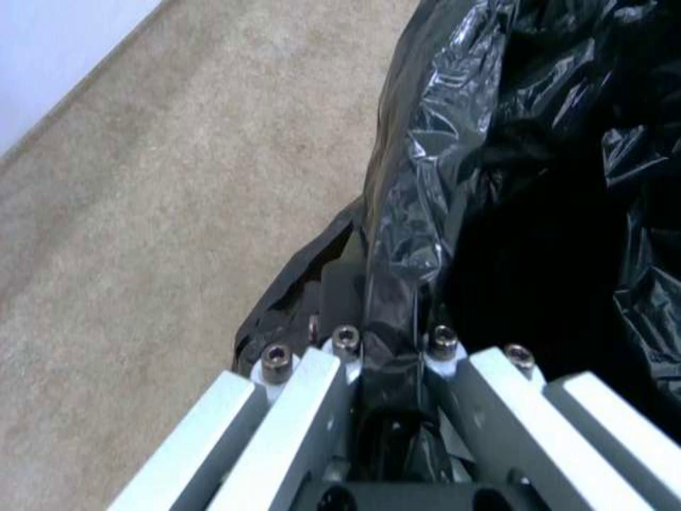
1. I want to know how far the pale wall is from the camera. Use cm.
49.4
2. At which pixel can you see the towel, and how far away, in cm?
can't see any towel
